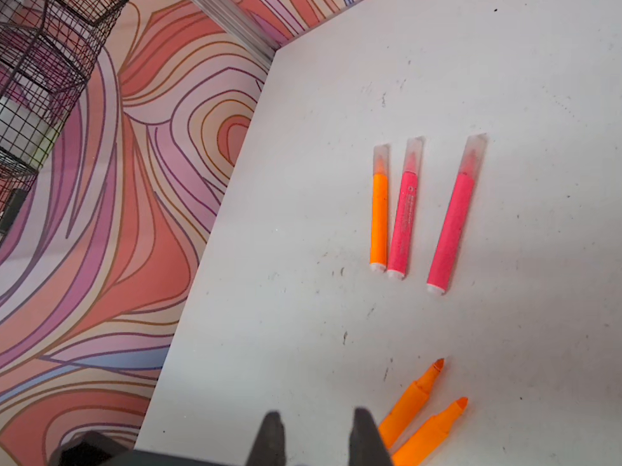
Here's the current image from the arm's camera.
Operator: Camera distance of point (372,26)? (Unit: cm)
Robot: About 59.0 cm from the camera.
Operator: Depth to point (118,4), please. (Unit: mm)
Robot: That's 537 mm.
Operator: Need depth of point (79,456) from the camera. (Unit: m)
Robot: Approximately 0.141 m.
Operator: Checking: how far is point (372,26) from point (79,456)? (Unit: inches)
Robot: About 23.1 in, straight-line.
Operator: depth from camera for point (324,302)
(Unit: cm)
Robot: 44.6 cm from the camera.
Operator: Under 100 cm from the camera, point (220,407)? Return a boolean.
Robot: true
